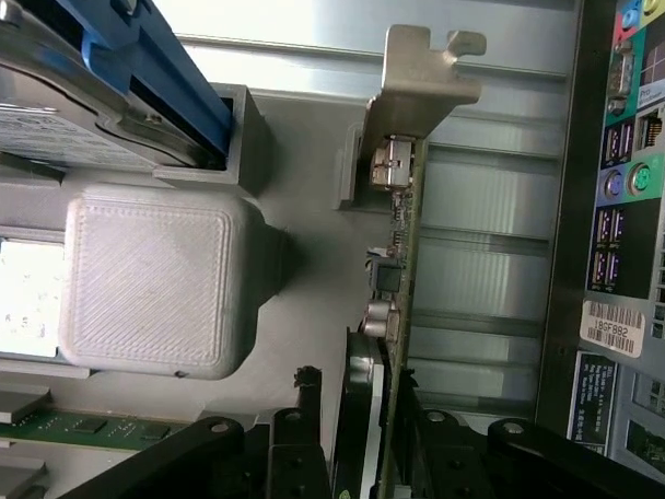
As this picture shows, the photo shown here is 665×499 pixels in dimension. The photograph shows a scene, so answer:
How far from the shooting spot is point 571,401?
0.632 feet

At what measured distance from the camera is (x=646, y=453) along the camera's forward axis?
17.2 centimetres

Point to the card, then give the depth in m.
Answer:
[392,279], 0.132 m

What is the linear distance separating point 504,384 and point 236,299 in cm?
18.4

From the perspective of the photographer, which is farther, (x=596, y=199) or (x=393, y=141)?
(x=596, y=199)

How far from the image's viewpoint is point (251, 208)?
68mm

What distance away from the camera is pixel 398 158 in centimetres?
12.4

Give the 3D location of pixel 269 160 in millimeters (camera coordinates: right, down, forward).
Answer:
(-30, -42, 203)

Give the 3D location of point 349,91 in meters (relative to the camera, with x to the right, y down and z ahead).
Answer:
(0.008, -0.076, 0.208)

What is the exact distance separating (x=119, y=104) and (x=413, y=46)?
66 millimetres

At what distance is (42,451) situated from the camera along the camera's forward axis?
202mm

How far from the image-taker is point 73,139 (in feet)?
0.430

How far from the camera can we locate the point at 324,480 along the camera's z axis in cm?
7.8

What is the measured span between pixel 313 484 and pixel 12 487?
18.7cm

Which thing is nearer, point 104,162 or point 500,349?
point 104,162

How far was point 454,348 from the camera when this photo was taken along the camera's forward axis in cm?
20.9

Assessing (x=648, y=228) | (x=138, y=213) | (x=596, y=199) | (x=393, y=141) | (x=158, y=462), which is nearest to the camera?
(x=138, y=213)

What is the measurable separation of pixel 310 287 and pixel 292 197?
4.3 cm
